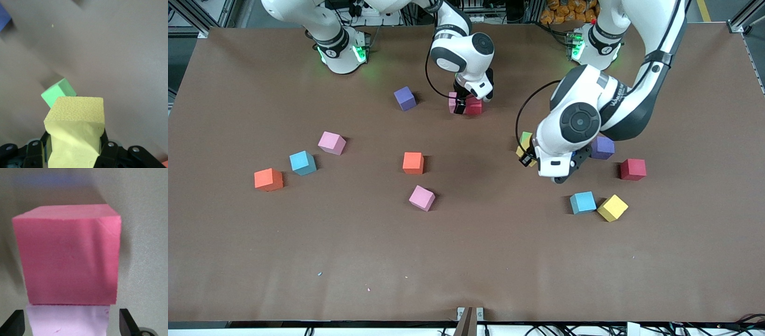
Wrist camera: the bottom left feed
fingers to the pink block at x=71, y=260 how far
8.6 cm
